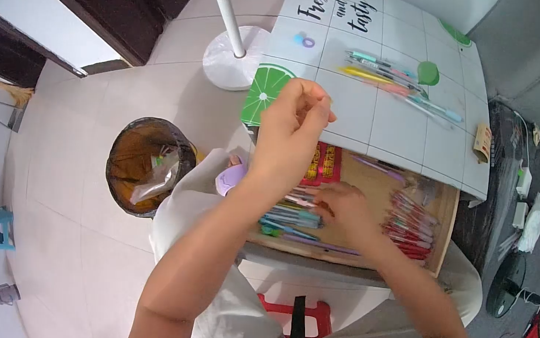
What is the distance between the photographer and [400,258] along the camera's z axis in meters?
0.279

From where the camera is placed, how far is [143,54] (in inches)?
32.61

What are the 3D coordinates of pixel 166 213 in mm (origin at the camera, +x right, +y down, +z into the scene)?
(-145, 61, 291)

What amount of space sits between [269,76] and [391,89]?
0.638 ft

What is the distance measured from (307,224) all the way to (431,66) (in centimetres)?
39.7

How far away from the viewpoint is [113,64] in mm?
835

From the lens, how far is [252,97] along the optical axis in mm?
321

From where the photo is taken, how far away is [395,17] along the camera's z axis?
0.339 metres

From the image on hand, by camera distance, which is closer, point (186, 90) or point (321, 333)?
point (321, 333)

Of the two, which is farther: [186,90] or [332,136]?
[186,90]

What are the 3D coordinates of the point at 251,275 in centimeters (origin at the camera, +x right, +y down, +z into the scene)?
(-8.1, 45.5, 89.8)

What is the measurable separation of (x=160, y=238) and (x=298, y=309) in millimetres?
393

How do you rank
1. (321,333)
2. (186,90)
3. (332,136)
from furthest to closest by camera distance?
(186,90) → (321,333) → (332,136)

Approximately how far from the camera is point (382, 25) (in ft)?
1.105

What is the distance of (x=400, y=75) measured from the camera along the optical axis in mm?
304

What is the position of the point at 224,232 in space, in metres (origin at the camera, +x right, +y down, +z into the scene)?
(-0.044, 0.061, 0.210)

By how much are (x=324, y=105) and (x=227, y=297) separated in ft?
0.933

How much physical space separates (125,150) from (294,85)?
0.566 meters

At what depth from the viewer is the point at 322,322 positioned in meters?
0.584

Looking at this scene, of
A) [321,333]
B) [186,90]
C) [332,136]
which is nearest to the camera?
[332,136]

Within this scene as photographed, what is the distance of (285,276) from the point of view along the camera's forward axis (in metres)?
0.717

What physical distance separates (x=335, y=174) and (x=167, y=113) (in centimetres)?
71.9
